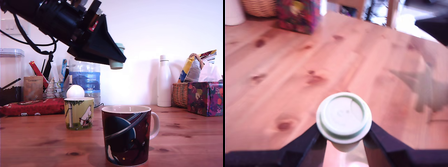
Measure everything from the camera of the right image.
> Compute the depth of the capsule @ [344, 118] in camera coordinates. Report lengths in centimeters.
9.0cm.
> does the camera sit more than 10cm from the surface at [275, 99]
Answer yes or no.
Yes.
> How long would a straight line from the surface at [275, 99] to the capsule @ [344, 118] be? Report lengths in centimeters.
27.5cm.
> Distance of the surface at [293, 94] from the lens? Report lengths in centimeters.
34.2cm.
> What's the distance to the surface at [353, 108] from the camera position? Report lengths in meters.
0.095m.
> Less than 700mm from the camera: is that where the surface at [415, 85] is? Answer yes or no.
Yes.
